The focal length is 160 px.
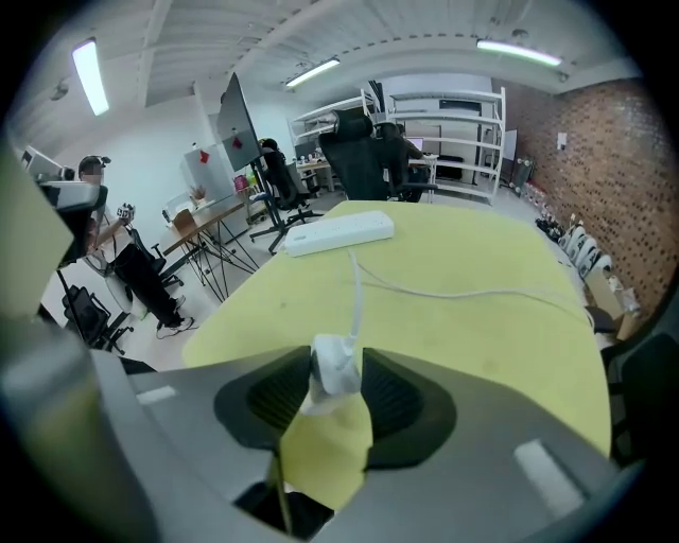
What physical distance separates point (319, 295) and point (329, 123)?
16.342 ft

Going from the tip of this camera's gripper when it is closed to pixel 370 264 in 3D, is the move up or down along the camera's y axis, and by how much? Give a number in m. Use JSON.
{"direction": "up", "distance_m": 0.060}

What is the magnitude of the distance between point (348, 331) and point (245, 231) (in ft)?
9.743

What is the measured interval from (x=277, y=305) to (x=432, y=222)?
365mm

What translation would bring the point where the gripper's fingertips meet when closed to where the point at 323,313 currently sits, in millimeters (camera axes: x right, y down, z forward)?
(-13, 4, 95)

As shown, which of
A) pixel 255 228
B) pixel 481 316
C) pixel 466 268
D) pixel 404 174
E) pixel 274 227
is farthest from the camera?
pixel 255 228

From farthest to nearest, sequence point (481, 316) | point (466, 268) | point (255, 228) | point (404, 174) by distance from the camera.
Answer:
point (255, 228) > point (404, 174) > point (466, 268) > point (481, 316)

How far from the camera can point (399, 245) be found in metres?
0.283

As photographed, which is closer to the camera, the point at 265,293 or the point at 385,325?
the point at 385,325

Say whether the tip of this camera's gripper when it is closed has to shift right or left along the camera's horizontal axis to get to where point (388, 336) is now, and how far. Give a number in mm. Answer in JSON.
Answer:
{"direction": "right", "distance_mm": 62}

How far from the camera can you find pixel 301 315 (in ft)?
0.671

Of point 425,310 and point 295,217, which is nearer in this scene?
point 425,310

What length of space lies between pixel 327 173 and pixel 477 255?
368.4 cm

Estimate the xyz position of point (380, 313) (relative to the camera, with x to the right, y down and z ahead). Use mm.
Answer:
(51, 54, 187)

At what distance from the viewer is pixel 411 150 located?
58.05 inches

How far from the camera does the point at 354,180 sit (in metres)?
0.820

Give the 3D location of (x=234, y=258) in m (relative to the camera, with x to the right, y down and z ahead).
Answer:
(-1.362, -0.144, 1.896)

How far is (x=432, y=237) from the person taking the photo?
28.8 centimetres

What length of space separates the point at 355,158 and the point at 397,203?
0.579 metres

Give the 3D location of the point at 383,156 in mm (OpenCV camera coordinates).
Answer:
(462, -1154, 1407)

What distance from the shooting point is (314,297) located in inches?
8.82

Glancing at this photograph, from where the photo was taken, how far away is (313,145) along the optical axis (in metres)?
2.793

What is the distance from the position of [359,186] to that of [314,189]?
4.232 feet

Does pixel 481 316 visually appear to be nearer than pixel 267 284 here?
Yes

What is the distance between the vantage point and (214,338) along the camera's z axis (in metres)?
0.192

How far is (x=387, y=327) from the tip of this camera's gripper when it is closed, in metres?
0.092

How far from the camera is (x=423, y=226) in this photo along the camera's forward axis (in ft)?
1.056
